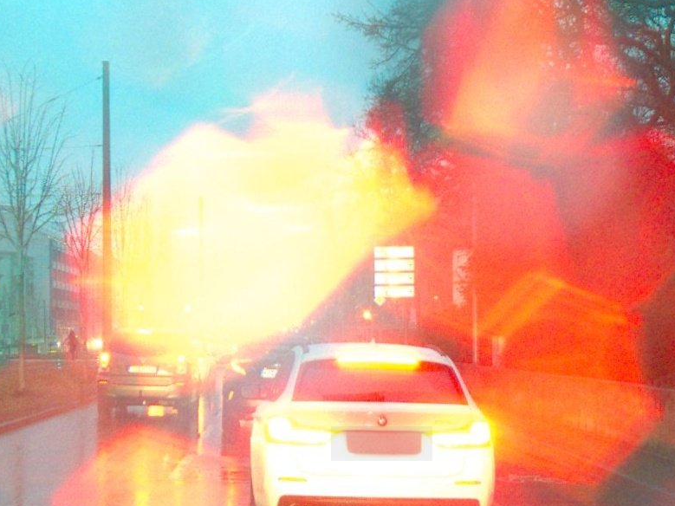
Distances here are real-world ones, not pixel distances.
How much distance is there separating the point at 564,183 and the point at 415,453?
25.6 metres

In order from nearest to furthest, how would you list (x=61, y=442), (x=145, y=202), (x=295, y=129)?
(x=61, y=442)
(x=145, y=202)
(x=295, y=129)

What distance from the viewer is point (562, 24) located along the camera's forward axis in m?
23.3

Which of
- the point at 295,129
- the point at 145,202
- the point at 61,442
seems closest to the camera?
the point at 61,442

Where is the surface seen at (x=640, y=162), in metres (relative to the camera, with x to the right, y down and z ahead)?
(5.53, -1.57, 25.76)

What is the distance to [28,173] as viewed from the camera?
102 feet

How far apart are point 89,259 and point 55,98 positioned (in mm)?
10343

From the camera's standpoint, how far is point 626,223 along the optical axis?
25.0m

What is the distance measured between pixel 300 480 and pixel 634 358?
16.5 meters

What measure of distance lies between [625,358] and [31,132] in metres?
14.3

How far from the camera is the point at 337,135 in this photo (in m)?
63.1

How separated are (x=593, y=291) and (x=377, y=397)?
16734mm

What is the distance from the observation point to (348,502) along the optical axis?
963 cm

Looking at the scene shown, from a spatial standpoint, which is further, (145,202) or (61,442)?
(145,202)

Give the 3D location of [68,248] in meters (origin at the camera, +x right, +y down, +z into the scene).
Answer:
(-7.84, -0.13, 40.78)

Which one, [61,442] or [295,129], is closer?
[61,442]

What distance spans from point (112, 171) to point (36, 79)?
15.0 meters

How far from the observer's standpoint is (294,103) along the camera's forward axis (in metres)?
62.9

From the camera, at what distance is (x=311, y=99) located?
6288 centimetres

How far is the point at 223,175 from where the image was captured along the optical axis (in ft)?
207

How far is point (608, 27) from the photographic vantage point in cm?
2333

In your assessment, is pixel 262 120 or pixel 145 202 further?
pixel 262 120

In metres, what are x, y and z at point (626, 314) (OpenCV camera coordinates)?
(4.80, 0.97, 23.30)
